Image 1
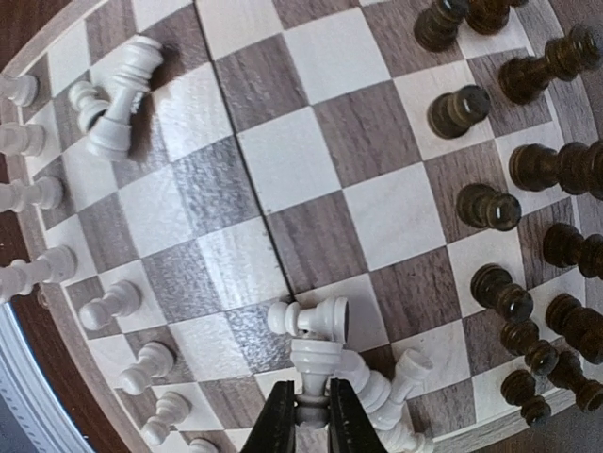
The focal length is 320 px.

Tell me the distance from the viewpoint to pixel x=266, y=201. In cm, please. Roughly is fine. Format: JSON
{"result_cm": 11}
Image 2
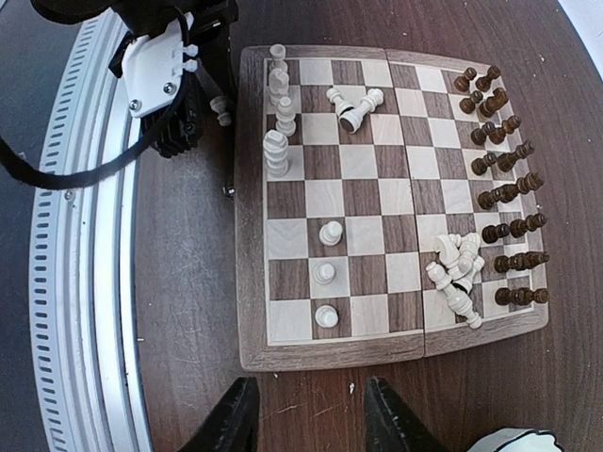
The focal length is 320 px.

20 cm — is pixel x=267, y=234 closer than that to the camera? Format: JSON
{"result": false}
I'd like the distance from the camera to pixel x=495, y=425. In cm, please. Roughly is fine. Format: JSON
{"result_cm": 24}
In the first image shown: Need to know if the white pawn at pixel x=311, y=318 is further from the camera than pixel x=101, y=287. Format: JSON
{"result": false}
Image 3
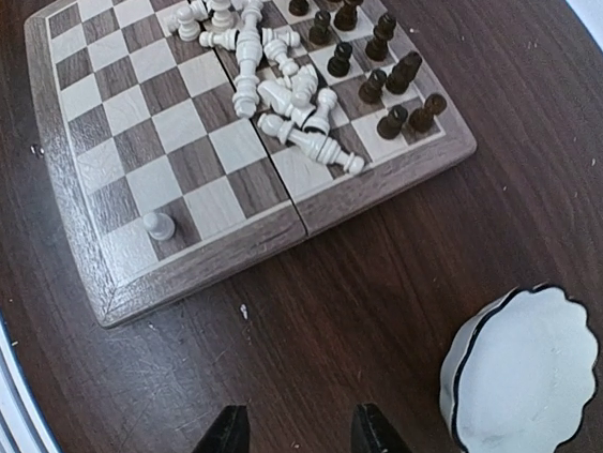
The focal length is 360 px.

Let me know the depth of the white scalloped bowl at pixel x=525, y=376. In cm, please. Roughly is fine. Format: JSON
{"result_cm": 23}
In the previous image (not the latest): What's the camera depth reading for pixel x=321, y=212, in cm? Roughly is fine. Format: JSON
{"result_cm": 24}
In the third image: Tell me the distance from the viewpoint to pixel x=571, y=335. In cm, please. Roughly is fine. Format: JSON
{"result_cm": 22}
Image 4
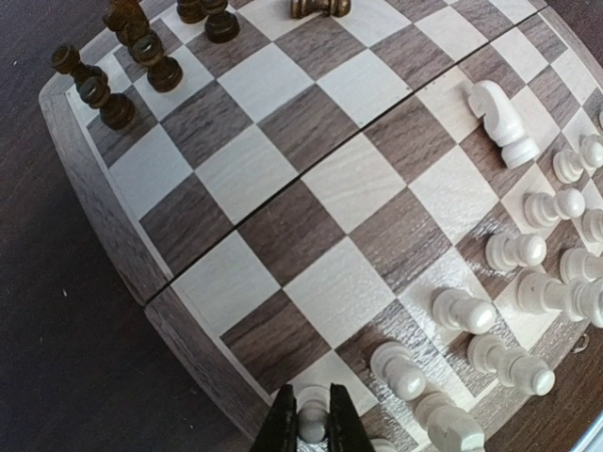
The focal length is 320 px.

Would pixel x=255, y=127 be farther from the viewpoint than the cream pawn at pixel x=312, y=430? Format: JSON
{"result": true}
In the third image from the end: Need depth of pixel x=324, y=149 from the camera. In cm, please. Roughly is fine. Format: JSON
{"result_cm": 26}
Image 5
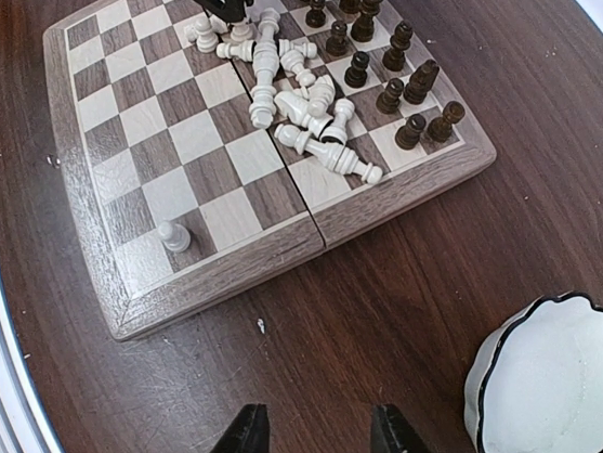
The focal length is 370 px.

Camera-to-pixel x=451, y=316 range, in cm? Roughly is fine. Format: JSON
{"result_cm": 23}
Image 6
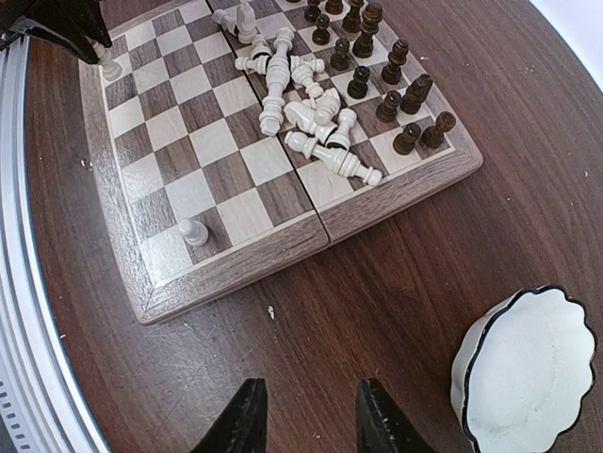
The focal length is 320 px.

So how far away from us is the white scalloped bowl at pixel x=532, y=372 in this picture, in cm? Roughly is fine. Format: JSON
{"result_cm": 20}
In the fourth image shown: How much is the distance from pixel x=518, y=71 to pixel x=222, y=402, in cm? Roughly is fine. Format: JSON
{"result_cm": 20}
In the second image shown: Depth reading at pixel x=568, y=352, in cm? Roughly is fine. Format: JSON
{"result_cm": 26}
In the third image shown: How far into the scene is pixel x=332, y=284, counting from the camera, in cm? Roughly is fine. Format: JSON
{"result_cm": 24}
